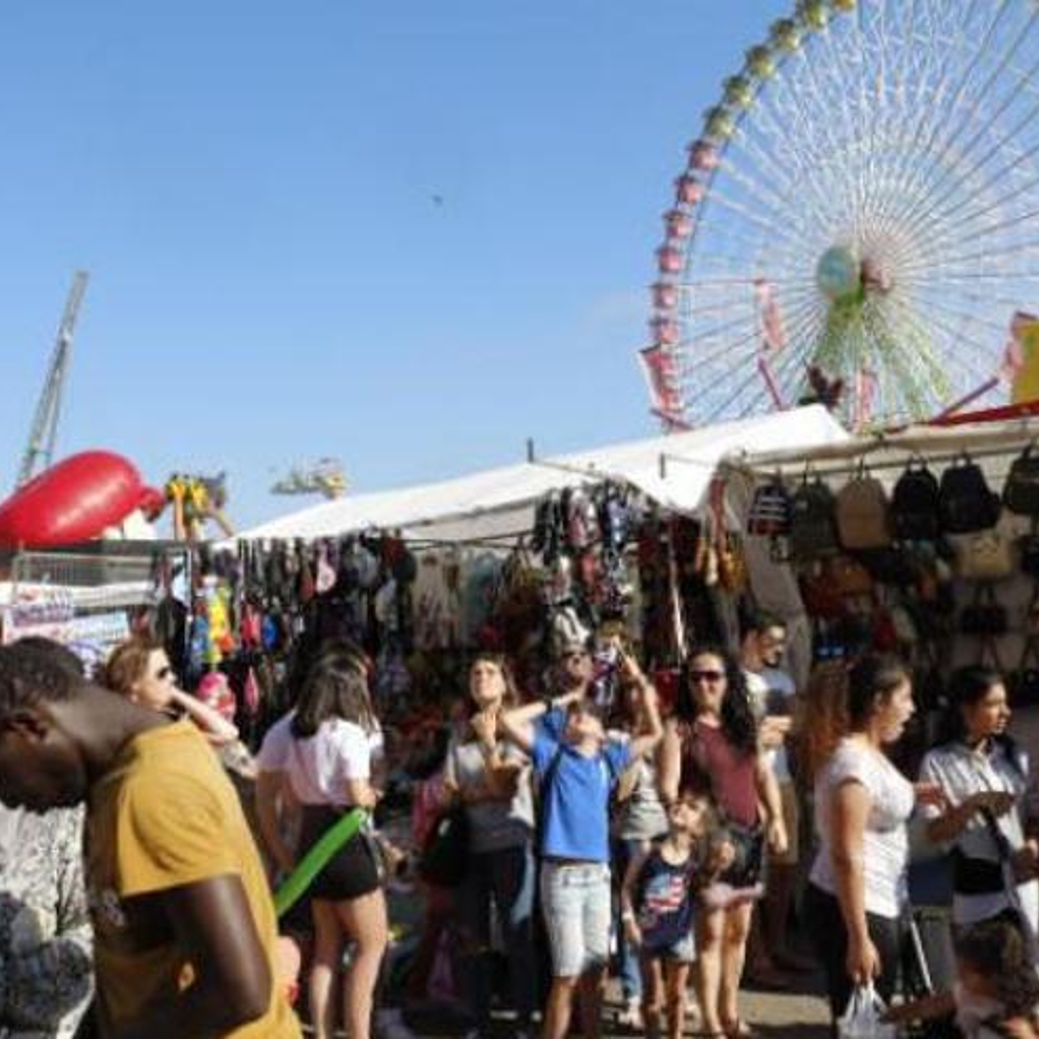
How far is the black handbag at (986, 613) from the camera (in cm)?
764.5
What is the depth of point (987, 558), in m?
7.58
